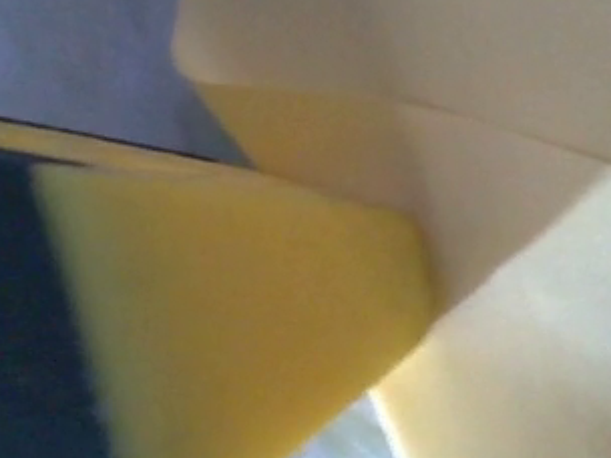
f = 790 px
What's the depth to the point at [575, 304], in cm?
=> 7.4 centimeters.
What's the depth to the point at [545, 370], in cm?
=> 7.9 centimeters.
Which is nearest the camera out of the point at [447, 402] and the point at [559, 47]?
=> The point at [559, 47].
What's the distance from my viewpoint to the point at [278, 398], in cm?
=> 7.4 centimeters.
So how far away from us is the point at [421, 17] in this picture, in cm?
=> 8.3 centimeters.
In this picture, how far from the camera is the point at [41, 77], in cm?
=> 16.2 centimeters.
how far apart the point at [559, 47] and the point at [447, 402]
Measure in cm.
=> 4.3 centimeters.
